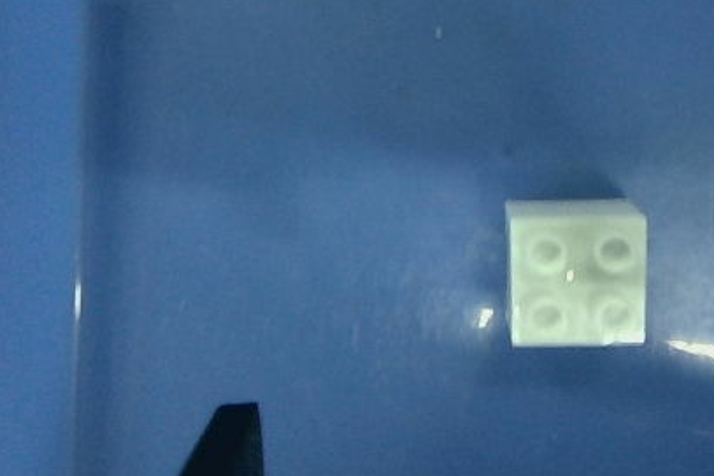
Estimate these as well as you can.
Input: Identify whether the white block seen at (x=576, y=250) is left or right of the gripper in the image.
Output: right
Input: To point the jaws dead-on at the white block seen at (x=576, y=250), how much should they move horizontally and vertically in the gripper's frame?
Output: 0.018 meters to the right, then 0.022 meters up
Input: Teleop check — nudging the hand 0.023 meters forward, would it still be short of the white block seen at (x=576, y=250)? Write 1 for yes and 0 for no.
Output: 1
